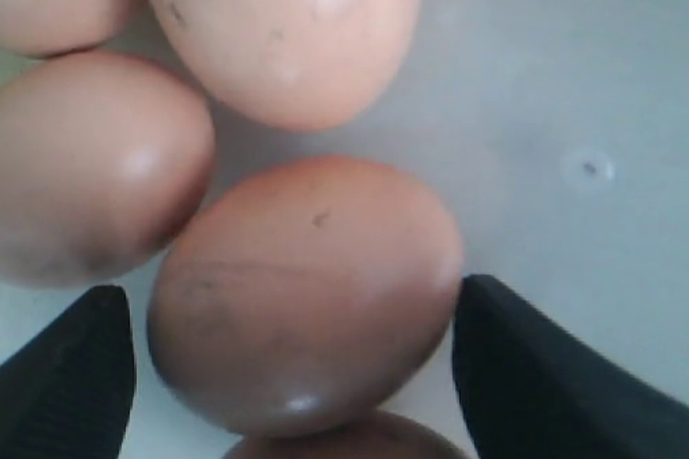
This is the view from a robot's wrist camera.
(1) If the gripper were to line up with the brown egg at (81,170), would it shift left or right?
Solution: left
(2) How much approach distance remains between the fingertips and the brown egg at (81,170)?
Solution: 5 millimetres
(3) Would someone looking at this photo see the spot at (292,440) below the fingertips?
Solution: yes
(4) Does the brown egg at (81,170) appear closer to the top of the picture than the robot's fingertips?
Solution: yes
